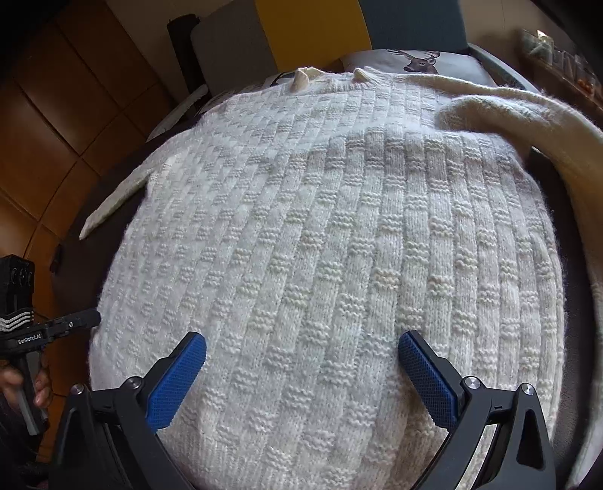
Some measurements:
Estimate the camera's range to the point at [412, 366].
It's roughly 9.3 cm from the lens.
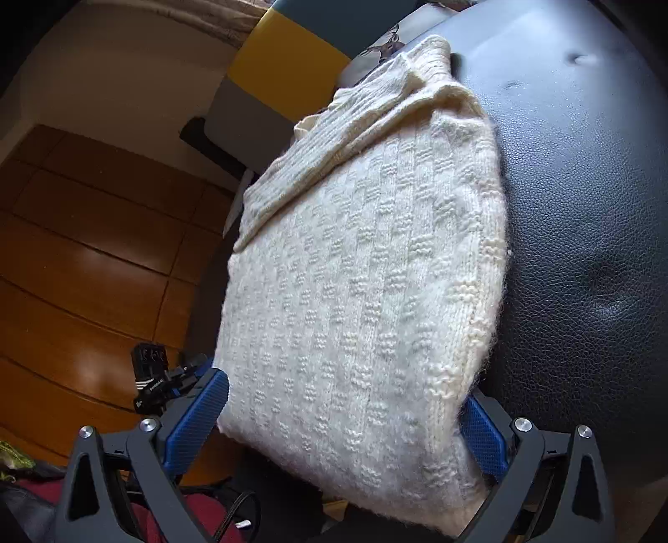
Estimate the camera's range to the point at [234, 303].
It's roughly 40.6 cm from the lens.
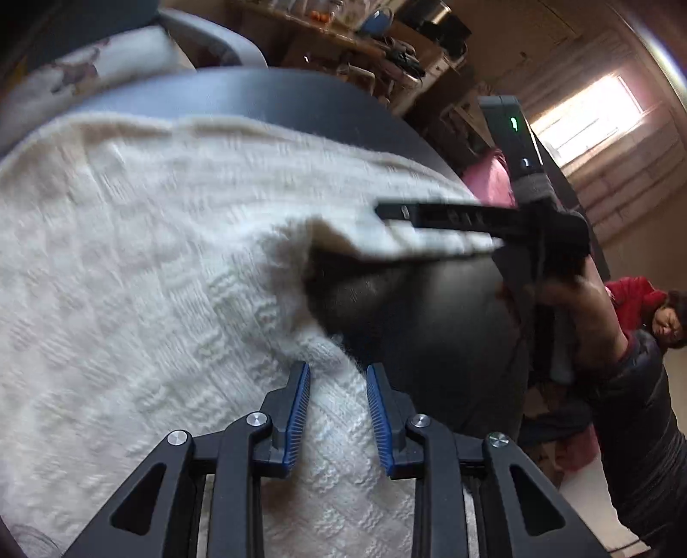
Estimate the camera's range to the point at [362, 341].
It's roughly 15.8 cm from the lens.
